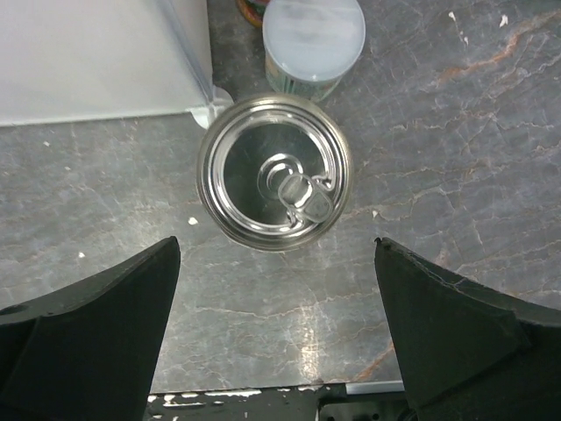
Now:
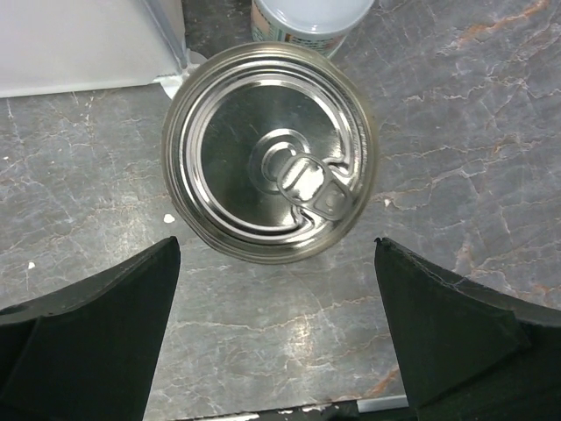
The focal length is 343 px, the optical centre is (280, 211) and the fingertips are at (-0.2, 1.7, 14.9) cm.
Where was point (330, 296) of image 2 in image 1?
[325, 291]
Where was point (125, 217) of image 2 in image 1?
[158, 218]
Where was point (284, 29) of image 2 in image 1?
[289, 76]
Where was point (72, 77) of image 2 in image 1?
[121, 107]
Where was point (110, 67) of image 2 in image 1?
[154, 102]
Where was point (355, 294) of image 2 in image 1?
[346, 290]
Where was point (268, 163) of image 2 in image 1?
[272, 179]
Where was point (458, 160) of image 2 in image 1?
[436, 180]
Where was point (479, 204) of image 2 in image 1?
[454, 218]
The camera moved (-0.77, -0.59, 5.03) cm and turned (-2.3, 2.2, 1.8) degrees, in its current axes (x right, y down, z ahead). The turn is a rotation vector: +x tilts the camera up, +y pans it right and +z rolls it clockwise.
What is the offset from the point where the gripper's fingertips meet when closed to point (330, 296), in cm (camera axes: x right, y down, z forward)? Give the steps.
In image 1: (325, 291)
Lens distortion: small
Without the rotation = (325, 291) rotated by (2.3, -2.2, -1.8) degrees = (314, 275)
Parallax in y = 275 - 296 = -21 px
Pixels from centre = 275 - 211 = 64 px
Depth = (focal length * move down - pixels from centre * move ahead) / parallax = (343 * (-0.59) - 64 * 5.03) / (-21) = (-202.37 - 321.92) / (-21) = -524.29 / (-21) = 25.0 cm
Right of the camera = (x - centre x) * depth / focal length = (330 - 280) * 25.0 / 343 = 3.6 cm
Down from the camera = (y - centre y) * depth / focal length = (296 - 211) * 25.0 / 343 = 6.2 cm
From the fingertips = (right, down, depth) - fingertips = (3.6, 6.2, 25.0) - (-0.2, 1.7, 14.9) = (3.8, 4.5, 10.1) cm
Between the fingers? no
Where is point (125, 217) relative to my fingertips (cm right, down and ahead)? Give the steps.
In image 1: (158, 218)
Lens distortion: small
Without the rotation = (158, 218) rotated by (2.3, -2.2, -1.8) degrees = (143, 208)
Parallax in x = 143 - 125 = 18 px
Pixels from centre = 143 - 280 = -137 px
Depth = (focal length * move right - pixels from centre * move ahead) / parallax = (343 * (-0.77) - (-137) * 5.03) / 18 = (-264.11 - (-689.11)) / 18 = 425 / 18 = 23.6 cm
Right of the camera = (x - centre x) * depth / focal length = (125 - 280) * 23.6 / 343 = -10.7 cm
Down from the camera = (y - centre y) * depth / focal length = (217 - 211) * 23.6 / 343 = 0.4 cm
From the fingertips = (right, down, depth) - fingertips = (-10.7, 0.4, 23.6) - (-0.2, 1.7, 14.9) = (-10.5, -1.3, 8.7) cm
Between the fingers? no
